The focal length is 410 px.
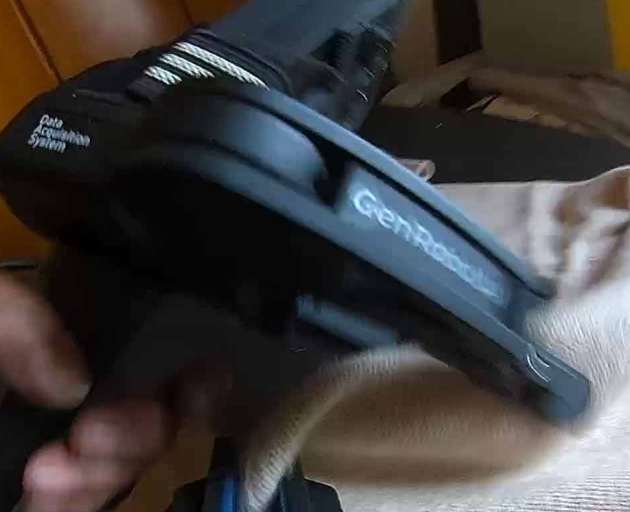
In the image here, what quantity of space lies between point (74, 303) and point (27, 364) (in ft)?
0.066

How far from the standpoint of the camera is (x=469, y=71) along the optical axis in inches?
37.03

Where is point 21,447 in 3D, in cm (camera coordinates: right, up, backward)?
(-8.0, -4.9, -8.1)

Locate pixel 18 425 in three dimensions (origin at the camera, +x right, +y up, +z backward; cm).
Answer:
(-8.0, -4.3, -8.2)

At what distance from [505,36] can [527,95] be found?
275 mm

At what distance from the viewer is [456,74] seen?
946 mm

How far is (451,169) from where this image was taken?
440 millimetres

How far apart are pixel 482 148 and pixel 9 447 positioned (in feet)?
1.718

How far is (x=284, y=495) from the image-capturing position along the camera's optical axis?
0.284 feet

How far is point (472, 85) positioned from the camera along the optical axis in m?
0.912

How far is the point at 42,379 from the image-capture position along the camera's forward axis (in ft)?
0.251

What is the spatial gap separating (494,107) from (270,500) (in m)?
0.932

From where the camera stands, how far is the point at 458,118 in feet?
1.871

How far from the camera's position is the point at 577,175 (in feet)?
1.245

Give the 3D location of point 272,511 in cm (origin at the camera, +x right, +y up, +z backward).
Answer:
(-0.9, -6.3, -8.7)

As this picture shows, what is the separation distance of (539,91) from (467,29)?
38.5 centimetres

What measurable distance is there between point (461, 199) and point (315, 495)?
0.319 metres

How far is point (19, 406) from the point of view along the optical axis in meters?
0.084
